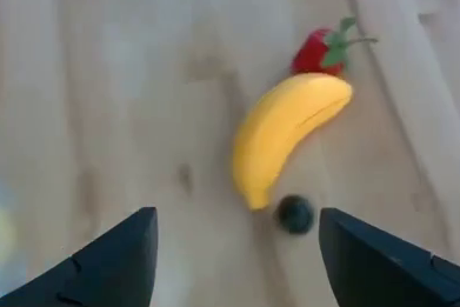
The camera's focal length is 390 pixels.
**Question:** is the gripper right of the small dark berry
Return a boolean.
**Answer:** False

**Question:** Along the line the hand is pointing, how far ahead of the fingertips does the small dark berry lie (cm)?
**Answer:** 10.0

